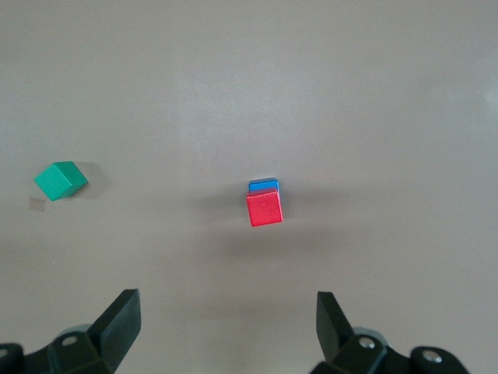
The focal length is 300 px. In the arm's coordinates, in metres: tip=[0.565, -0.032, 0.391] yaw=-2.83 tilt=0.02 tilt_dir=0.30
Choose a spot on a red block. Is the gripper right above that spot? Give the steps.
Red block: at (263, 202)
Spot straight below the gripper: (246, 204)
Error right in the image ~ 0.026 m
Error up in the image ~ 0.004 m
Image right, in the arm's axes = (cos(yaw), sin(yaw)) = (cos(-2.83), sin(-2.83)) = (-0.952, -0.307)
Image up, in the arm's axes = (-sin(yaw), cos(yaw)) = (0.307, -0.952)
Move = error right * image right + error up * image up = 0.026 * (-0.952, -0.307) + 0.004 * (0.307, -0.952) = (-0.024, -0.012) m
New position = tip + move = (0.565, -0.032) + (-0.024, -0.012) = (0.541, -0.044) m
Distance to move = sqrt((-0.024)**2 + (-0.012)**2) = 0.027 m
Lined up (within 0.02 m)? 0.027 >= 0.02, so no
